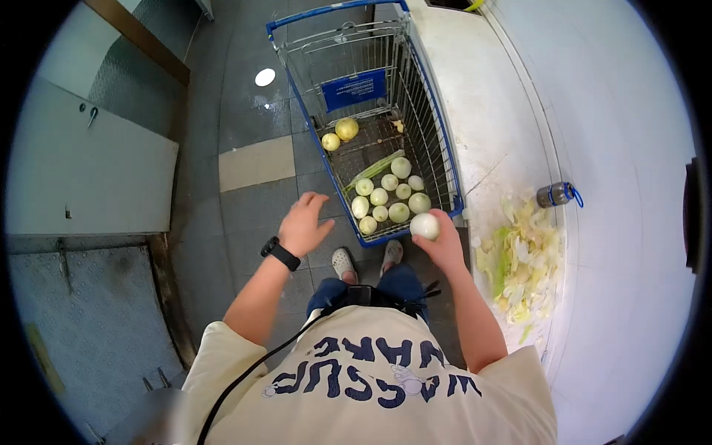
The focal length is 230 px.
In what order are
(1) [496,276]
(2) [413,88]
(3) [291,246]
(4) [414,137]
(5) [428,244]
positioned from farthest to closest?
(4) [414,137]
(2) [413,88]
(1) [496,276]
(5) [428,244]
(3) [291,246]

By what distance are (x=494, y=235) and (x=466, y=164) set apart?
242 millimetres

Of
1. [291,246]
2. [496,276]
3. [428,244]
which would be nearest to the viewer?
[291,246]

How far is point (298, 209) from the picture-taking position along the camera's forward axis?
0.430m

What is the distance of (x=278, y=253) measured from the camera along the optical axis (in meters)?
0.383

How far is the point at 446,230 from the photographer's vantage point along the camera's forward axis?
1.482ft

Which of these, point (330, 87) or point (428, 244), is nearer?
point (428, 244)

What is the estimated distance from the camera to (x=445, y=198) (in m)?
0.794

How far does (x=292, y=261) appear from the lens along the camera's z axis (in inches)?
15.14

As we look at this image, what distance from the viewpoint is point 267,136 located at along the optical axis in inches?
57.15

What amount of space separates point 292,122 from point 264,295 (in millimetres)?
1385

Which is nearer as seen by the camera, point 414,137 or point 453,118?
point 453,118

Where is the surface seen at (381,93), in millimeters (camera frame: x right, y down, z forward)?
(115, -526, 872)

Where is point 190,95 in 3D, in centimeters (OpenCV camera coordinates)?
(-152.7, -113.2, 149.2)

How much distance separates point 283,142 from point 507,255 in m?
1.421

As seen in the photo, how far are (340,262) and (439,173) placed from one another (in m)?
0.804

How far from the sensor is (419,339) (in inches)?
12.06

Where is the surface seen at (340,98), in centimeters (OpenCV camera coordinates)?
(-6.0, -48.6, 85.4)

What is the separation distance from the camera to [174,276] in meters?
1.346

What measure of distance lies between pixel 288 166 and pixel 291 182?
10.8cm

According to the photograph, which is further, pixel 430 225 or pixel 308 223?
pixel 430 225

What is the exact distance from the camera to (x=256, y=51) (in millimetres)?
1407

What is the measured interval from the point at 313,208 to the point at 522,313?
0.788 m
